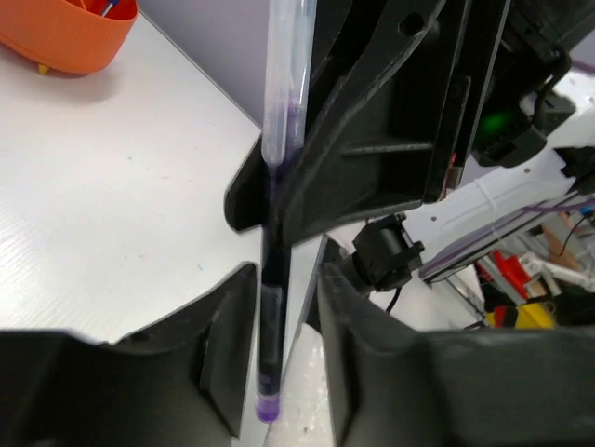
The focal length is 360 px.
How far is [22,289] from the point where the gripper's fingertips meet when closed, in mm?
234

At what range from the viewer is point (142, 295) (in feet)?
1.089

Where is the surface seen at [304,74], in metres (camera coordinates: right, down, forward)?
(0.001, -0.041, 0.095)

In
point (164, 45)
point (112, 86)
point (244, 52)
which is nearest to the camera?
point (112, 86)

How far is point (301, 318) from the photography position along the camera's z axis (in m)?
0.467

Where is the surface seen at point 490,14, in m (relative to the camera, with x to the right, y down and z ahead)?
(0.069, -0.077, 0.130)

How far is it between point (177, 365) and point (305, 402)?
0.378m

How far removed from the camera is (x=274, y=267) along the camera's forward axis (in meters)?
0.104

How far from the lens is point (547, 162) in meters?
0.413

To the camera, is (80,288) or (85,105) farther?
(85,105)

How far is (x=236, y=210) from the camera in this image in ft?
0.329

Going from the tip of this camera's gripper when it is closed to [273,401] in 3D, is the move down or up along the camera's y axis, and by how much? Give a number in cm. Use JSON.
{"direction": "down", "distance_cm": 4.2}

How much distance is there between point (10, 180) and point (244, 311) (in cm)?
31.1

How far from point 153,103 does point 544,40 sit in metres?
0.467

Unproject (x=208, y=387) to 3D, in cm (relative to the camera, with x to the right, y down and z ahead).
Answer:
(-1.7, 3.0, 6.8)

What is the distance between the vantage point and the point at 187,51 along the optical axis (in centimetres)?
70.3

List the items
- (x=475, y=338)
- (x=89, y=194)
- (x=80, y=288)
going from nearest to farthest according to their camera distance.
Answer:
(x=475, y=338), (x=80, y=288), (x=89, y=194)

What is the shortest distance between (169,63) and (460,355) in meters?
0.669

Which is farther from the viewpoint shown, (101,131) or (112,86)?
(112,86)

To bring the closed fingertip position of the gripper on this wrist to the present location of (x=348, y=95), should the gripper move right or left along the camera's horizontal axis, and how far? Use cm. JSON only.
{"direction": "right", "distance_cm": 2.0}

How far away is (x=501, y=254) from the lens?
1373 mm

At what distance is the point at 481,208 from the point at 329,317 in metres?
0.408

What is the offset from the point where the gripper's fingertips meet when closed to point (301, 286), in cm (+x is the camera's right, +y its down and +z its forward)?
(0.8, 6.3, 35.7)

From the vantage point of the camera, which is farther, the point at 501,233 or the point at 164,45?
the point at 501,233

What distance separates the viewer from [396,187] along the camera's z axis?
0.144 metres

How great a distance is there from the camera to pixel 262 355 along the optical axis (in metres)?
0.115

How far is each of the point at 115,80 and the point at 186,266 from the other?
28.0 centimetres
